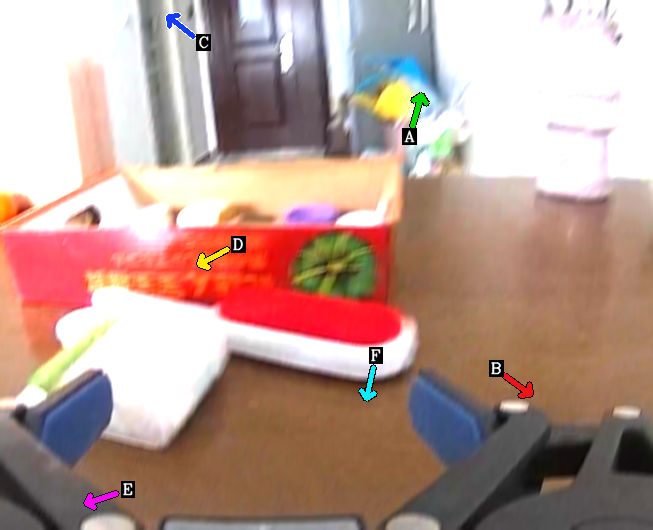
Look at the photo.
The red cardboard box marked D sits 36.3 centimetres from the camera.
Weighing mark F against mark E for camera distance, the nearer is mark E.
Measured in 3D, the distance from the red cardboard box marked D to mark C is 420.1 centimetres.
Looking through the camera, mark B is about 27.4 centimetres away.
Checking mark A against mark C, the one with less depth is mark A.
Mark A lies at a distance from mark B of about 239.8 centimetres.
